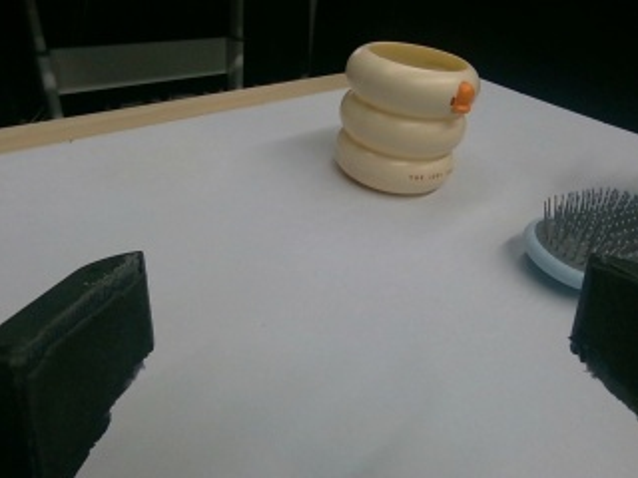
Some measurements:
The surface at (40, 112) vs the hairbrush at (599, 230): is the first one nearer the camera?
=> no
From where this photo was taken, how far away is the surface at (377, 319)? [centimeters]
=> 24.0 centimeters
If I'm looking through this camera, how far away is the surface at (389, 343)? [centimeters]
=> 22.7 centimeters
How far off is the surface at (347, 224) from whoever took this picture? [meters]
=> 0.312 meters
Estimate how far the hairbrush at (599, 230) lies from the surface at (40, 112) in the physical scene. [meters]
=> 1.627 meters
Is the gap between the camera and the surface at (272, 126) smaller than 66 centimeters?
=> yes
